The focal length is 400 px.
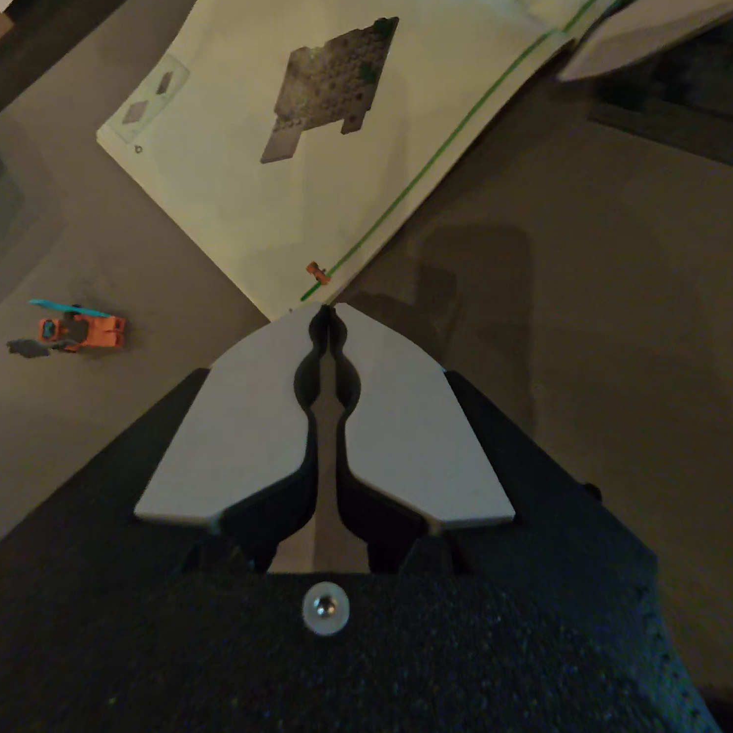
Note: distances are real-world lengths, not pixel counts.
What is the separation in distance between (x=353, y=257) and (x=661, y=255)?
132 mm

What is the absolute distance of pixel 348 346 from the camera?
4.08 inches

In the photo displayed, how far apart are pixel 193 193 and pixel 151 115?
58 millimetres

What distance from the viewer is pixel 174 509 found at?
0.064 meters

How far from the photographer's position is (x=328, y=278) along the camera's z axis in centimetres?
19.0

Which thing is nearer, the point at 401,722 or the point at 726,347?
the point at 401,722

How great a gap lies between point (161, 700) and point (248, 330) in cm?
16.6

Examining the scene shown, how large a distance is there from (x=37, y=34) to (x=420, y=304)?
0.992 feet

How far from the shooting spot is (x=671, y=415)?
0.174m

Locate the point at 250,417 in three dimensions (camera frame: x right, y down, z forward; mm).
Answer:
(-24, 10, 81)

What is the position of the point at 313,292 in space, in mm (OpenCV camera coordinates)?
(-28, -37, 192)

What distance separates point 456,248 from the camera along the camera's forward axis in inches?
7.35

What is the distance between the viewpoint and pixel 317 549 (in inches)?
7.32

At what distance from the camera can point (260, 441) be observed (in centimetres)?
7.6

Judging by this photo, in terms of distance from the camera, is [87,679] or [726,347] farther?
[726,347]

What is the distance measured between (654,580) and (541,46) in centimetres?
21.5

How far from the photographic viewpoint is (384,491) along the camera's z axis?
7.0 cm

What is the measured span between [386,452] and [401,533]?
0.045 ft

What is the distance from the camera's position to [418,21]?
17.3 centimetres

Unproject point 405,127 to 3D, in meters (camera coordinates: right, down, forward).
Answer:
(0.017, -0.112, 0.179)
